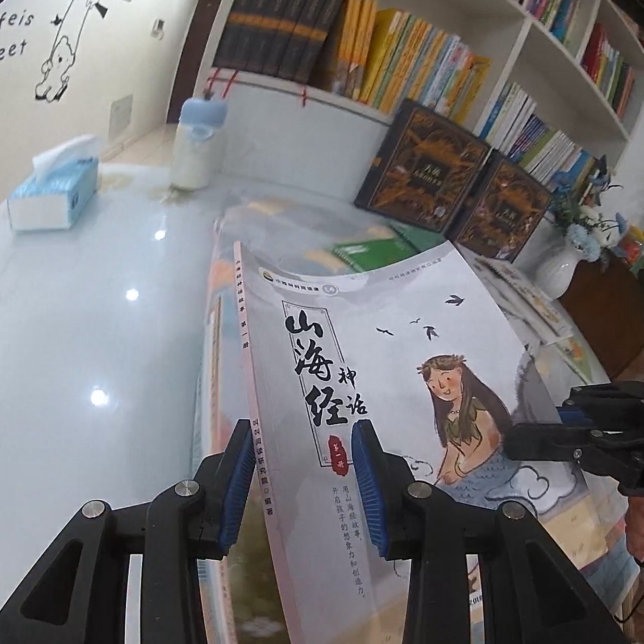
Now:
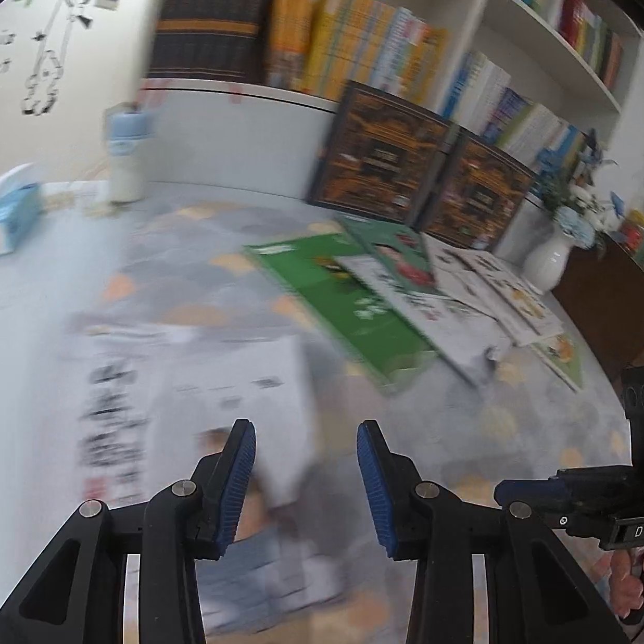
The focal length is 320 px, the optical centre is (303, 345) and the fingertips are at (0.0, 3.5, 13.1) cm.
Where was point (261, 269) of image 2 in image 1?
[351, 267]
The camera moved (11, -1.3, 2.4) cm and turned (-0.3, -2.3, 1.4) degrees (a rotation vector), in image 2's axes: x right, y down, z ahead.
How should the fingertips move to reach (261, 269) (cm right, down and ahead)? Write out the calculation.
Same point in image 1: (351, 267)
Lens distortion: small
With the camera's turn undone = (351, 267) rotated by (0.3, 2.3, -1.4) degrees = (362, 263)
Disparity in x = 362 - 261 = 101 px
Pixels from centre = 362 - 303 = 59 px
Depth = (focal length * move right - pixels from centre * move ahead) / disparity = (320 * 11 - 59 * 2.4) / 101 = (3520 - 141.6) / 101 = 3378.4 / 101 = 33.4 cm
Right of the camera ~ -4.5 cm
Down from the camera ~ -8.1 cm
From the fingertips = (right, down, depth) - fingertips = (-4.5, -8.1, 33.4) - (0.0, 3.5, 13.1) = (-4.5, -11.6, 20.3) cm
If I closed now, would that point be between the fingertips? no
